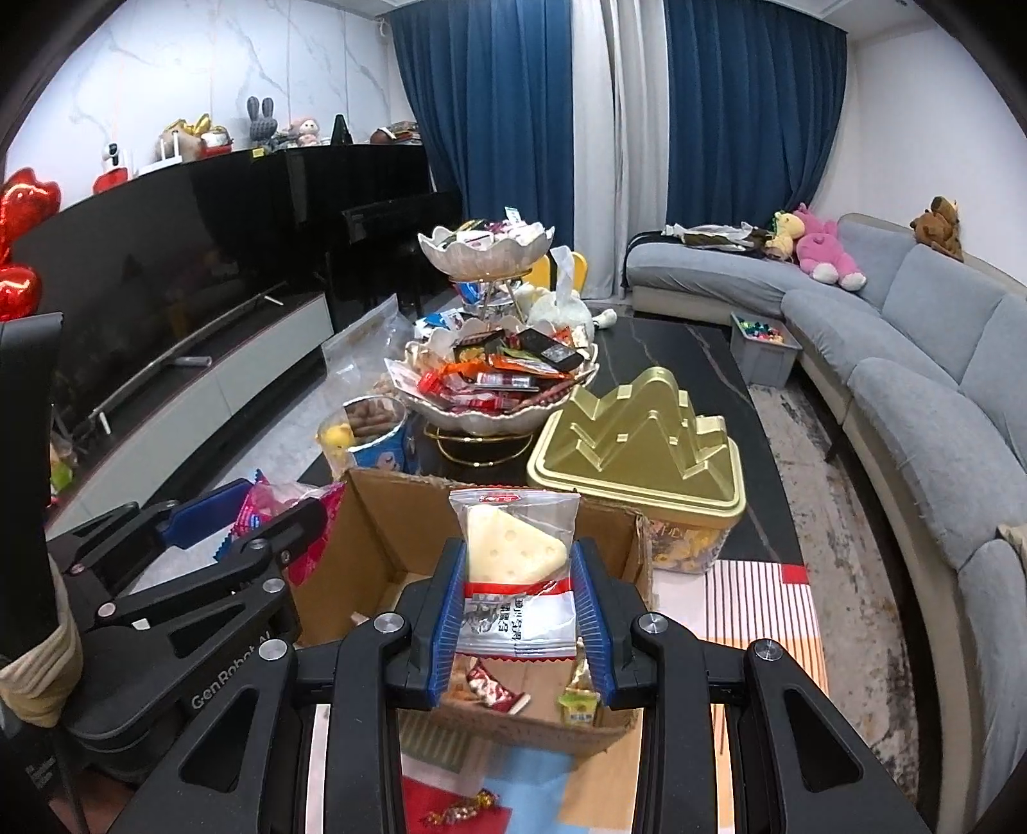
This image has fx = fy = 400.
Question: With respect to the camera, is the cheese-shaped snack at x=508, y=551 moved farther or closer when it's brought to the box at x=393, y=522?
Answer: farther

Question: Is the cheese-shaped snack at x=508, y=551 too wide for the robot's fingers, which open to 40 millimetres? Reply YES or NO.
Answer: NO

